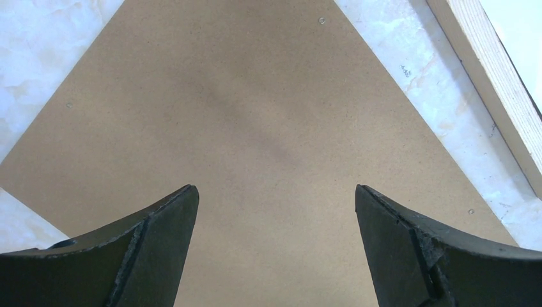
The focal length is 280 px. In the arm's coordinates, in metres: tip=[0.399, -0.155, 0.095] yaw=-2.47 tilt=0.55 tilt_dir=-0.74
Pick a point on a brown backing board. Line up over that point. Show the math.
Brown backing board: at (238, 99)
Going straight down, the gripper lands at: (284, 148)
Offset right in the image ≈ -0.036 m
Offset up in the image ≈ 0.039 m
Image right, in the arm's axes = (cos(yaw), sin(yaw)) = (cos(-2.47), sin(-2.47)) = (-0.783, -0.622)
Image up, in the arm's axes = (-sin(yaw), cos(yaw)) = (0.622, -0.783)
Move = offset right × image right + offset up × image up = -0.036 × (-0.783, -0.622) + 0.039 × (0.622, -0.783) = (0.052, -0.008) m
Target = tip + move = (0.399, -0.155) + (0.052, -0.008) = (0.451, -0.163) m
Distance to move = √(0.052² + (-0.008)²) = 0.053 m
Lined up before moving (within 0.02 m)? 0.053 ≥ 0.02, so no
